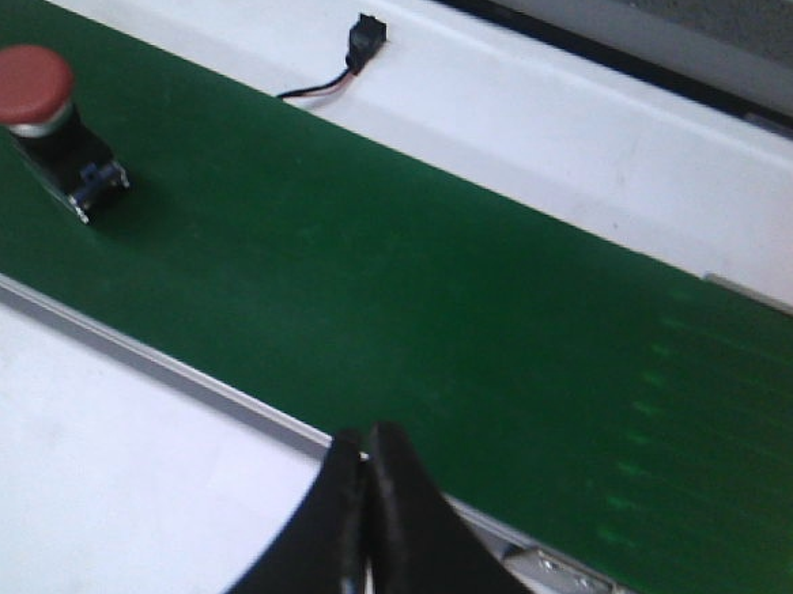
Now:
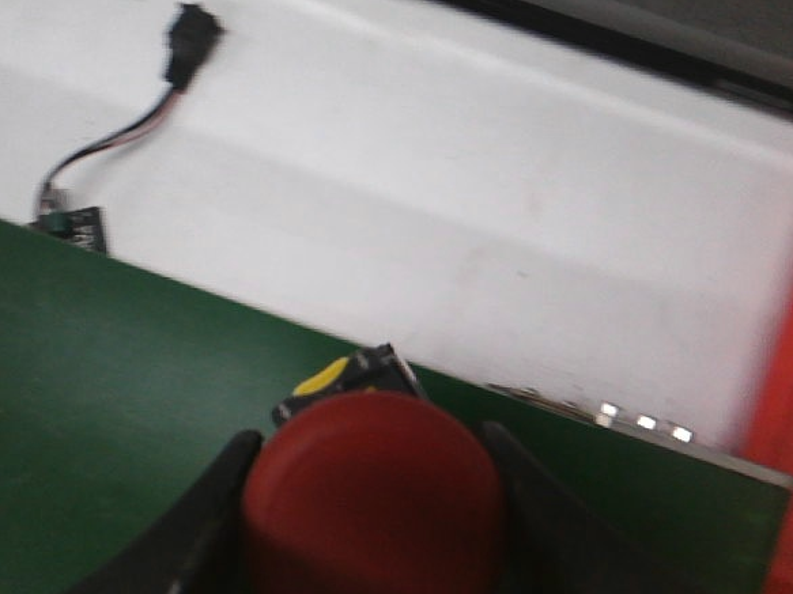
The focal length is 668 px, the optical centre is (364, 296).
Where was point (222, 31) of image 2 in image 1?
[385, 40]
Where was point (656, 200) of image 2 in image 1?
[708, 184]
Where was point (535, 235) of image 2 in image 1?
[618, 197]
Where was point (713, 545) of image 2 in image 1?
[785, 365]
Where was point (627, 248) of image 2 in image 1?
[688, 213]
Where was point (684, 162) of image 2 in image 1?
[727, 161]
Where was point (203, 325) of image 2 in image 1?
[397, 177]
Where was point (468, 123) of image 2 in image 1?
[567, 118]
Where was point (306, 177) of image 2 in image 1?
[444, 138]
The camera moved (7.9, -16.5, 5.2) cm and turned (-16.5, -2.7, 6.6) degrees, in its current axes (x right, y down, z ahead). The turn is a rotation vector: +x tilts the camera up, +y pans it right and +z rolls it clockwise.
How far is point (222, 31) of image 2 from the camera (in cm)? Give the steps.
Same point in image 1: (385, 40)
Lens distortion: small
With the camera's turn undone = (385, 40) rotated by (16.5, 2.7, -6.6) degrees = (376, -219)
Shift in y = -219 − 31 = -250 px
Pixels from centre = -219 − 296 = -515 px
Depth = (focal length × move down − pixels from centre × move ahead) / shift = (668 × (-16.5) − (-515) × 5.2) / (-250) = (-11022 − (-2678)) / (-250) = -8344 / (-250) = 33.4 cm
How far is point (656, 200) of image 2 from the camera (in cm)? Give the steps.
Same point in image 1: (708, 184)
Lens distortion: small
With the camera's turn undone = (708, 184) rotated by (16.5, 2.7, -6.6) degrees = (760, -85)
Shift in y = -85 − 200 = -285 px
Pixels from centre = -85 − 296 = -381 px
Depth = (focal length × move down − pixels from centre × move ahead) / shift = (668 × (-16.5) − (-381) × 5.2) / (-285) = (-11022 − (-1981.2)) / (-285) = -9040.8 / (-285) = 31.7 cm
